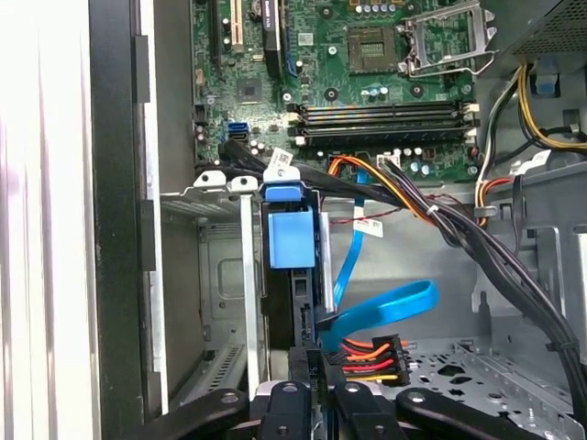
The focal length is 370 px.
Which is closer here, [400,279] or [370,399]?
[370,399]

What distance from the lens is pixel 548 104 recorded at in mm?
326

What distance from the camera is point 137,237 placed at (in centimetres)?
15.6

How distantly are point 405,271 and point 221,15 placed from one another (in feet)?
0.918

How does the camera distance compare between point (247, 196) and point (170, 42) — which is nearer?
point (247, 196)

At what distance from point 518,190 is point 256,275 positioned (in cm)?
19.3

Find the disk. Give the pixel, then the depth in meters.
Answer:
[292,241], 0.171 meters

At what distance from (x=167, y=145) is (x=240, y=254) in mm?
123

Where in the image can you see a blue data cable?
(384, 308)

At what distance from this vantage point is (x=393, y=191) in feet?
0.853

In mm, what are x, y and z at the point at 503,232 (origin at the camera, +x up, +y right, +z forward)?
(-6, 156, 265)

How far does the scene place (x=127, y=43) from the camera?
15.9 cm

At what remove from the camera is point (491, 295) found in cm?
26.8

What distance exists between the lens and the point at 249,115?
1.040 feet

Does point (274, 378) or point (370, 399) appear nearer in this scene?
point (370, 399)

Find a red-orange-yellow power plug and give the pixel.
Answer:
(371, 352)

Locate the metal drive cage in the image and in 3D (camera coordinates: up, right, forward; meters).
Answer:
(219, 275), at (-0.046, -0.064, 0.326)

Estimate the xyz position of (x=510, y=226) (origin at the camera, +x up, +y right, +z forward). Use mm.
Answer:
(-2, 157, 258)

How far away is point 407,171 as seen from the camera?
31.3cm

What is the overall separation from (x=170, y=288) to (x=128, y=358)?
3.34 inches

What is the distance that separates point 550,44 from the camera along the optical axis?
0.275m
